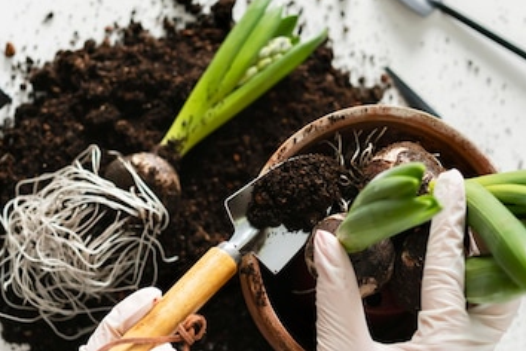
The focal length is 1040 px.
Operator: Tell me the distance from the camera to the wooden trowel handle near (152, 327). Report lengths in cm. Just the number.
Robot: 67.3
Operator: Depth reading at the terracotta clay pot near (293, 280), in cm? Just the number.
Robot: 76.6
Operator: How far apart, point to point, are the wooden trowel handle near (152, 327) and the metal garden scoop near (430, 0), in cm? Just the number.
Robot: 37.3
